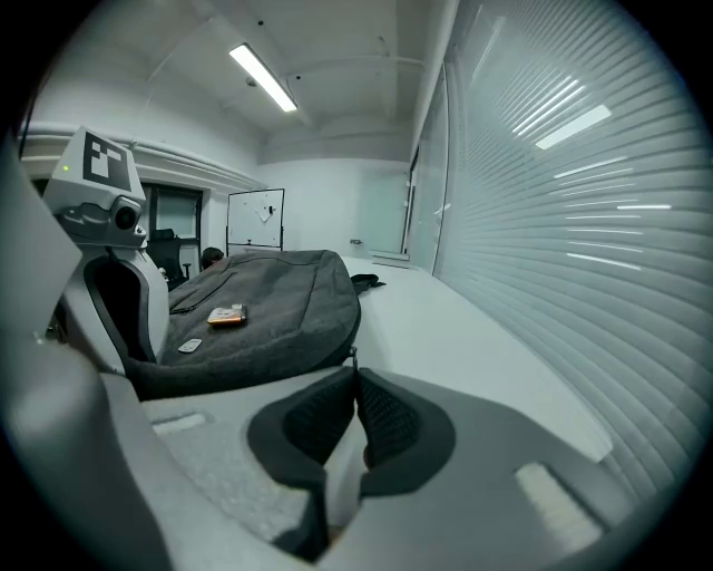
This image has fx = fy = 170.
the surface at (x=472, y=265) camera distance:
50 centimeters
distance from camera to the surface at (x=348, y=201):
293 centimeters
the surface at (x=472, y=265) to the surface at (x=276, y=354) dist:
60 centimeters
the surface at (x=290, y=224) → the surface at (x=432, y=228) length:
301 centimeters
